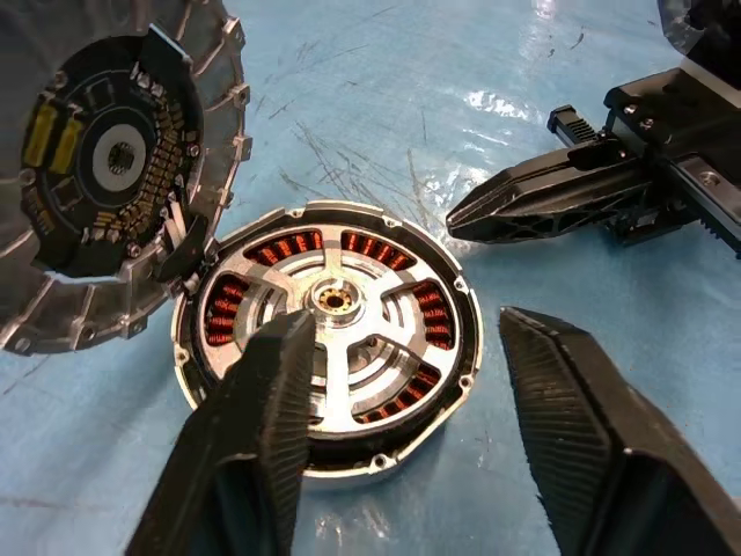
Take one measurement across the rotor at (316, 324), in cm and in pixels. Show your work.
Real span ≈ 9.2 cm
Endpoints: (220, 251), (444, 422)
Span in pixels = √((444 - 220)² + (422 - 251)²) = 282 px
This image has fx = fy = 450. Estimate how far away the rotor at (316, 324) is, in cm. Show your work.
Depth = focal length · real span / span in pixels = 450 · 9.2 / 282 = 14.7 cm
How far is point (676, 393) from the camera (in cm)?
18.4
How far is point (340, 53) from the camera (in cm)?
29.6
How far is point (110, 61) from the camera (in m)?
0.09
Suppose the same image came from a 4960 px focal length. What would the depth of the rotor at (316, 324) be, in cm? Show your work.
Depth = focal length · real span / span in pixels = 4960 · 9.2 / 282 = 161.8 cm
